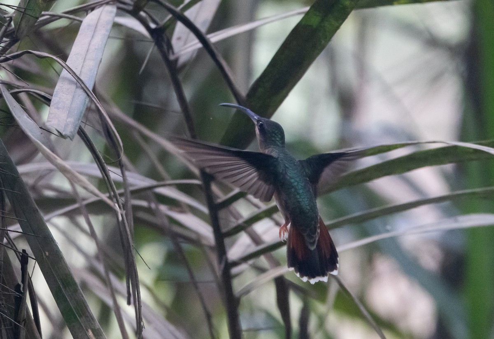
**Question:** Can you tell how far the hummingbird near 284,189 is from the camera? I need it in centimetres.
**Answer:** around 39.7 cm

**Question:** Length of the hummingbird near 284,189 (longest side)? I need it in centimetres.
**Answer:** around 11.2 cm

